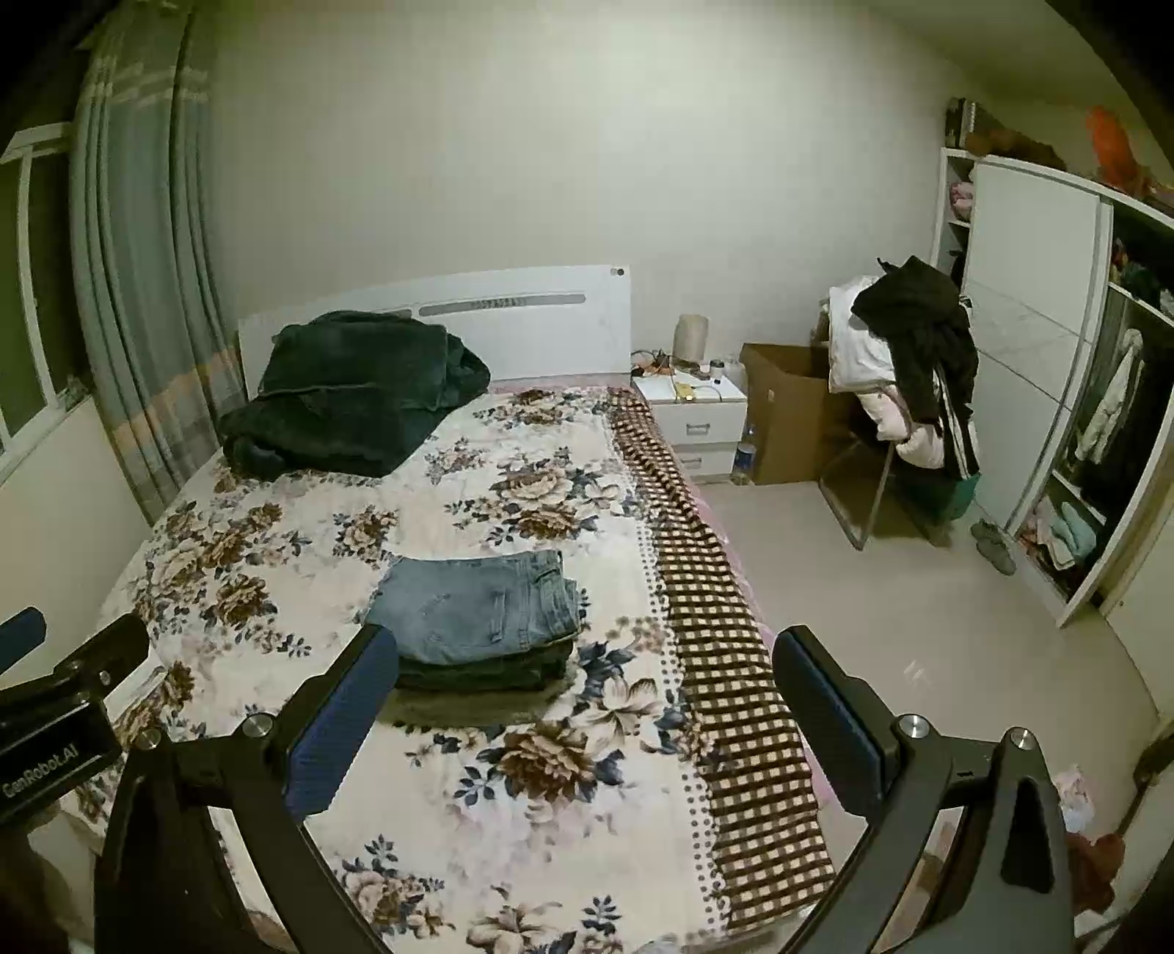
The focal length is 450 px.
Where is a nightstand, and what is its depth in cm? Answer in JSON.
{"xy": [703, 428], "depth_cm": 193.8}
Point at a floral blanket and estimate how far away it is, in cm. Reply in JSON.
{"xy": [654, 806], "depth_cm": 58.2}
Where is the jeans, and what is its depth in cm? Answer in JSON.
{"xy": [491, 607], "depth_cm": 68.7}
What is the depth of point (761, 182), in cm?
156.7
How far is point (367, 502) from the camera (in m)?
1.202
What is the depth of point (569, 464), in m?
1.353
